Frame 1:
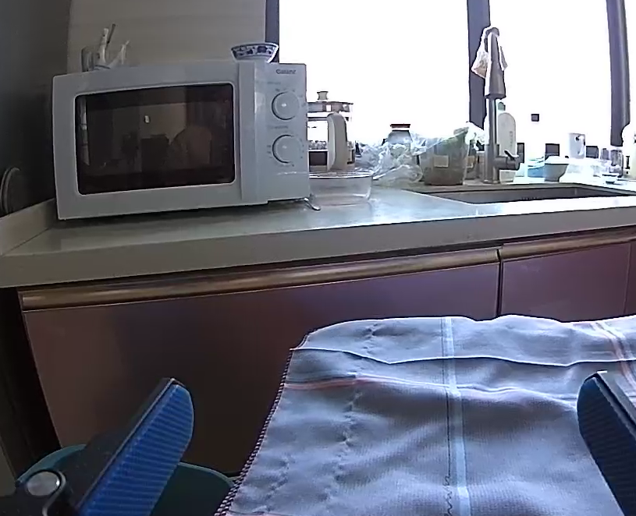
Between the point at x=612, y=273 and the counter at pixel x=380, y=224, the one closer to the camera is the counter at pixel x=380, y=224.
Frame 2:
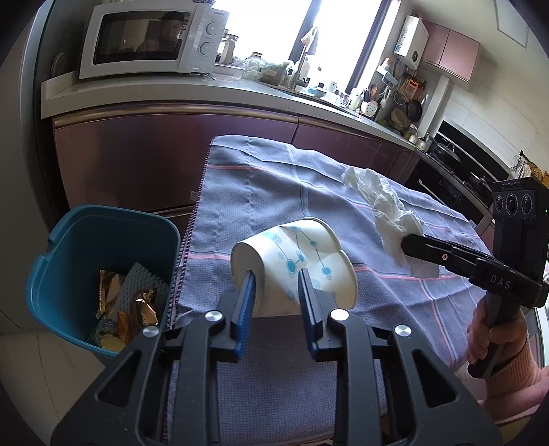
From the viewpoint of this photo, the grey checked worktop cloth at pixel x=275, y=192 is 10.5 in away.
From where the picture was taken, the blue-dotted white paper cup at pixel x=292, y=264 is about 5.0 in away.
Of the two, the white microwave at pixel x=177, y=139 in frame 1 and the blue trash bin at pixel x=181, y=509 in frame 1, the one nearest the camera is the blue trash bin.
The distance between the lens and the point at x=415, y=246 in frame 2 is 5.8 in.
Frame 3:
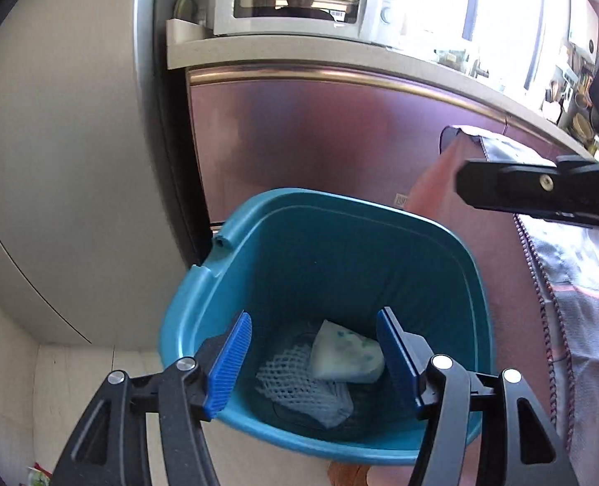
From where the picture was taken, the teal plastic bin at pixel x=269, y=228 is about 7.8 in away.
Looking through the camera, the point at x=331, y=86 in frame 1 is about 51.4 in away.
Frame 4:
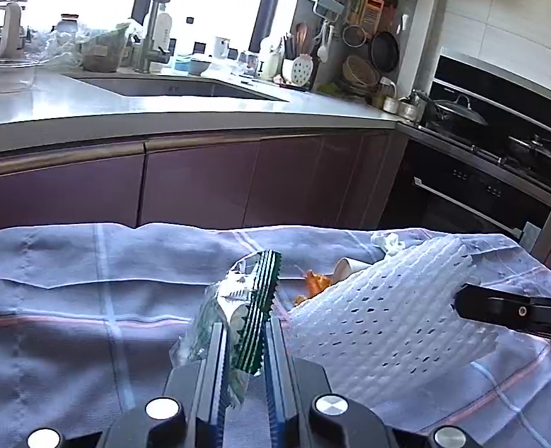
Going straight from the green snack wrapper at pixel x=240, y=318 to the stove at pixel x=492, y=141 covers 80.6 in.
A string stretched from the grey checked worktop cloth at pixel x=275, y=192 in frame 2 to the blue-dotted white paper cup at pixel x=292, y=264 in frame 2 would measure 6.0 in.
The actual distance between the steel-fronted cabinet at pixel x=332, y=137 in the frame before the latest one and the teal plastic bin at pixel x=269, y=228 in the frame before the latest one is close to 11.4 in.
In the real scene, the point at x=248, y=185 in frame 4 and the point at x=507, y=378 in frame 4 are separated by 29.5 in, point to point.
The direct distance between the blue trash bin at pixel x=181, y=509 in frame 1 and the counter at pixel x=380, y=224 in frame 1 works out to 17.8 in.
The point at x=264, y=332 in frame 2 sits 5.2 in from the camera.
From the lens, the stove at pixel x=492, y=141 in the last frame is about 69.3 in away.
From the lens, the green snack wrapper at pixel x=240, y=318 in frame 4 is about 5.0 in away.
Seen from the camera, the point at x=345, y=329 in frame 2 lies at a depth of 2.6 in.
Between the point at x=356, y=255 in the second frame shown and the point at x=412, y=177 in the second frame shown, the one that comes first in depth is the point at x=356, y=255 in the second frame shown.
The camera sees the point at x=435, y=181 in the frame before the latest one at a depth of 13.1 in.
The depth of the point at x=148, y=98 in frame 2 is 13.3 in.
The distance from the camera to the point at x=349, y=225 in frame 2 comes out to 10.9 in.
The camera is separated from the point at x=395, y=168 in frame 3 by 19.2 in.
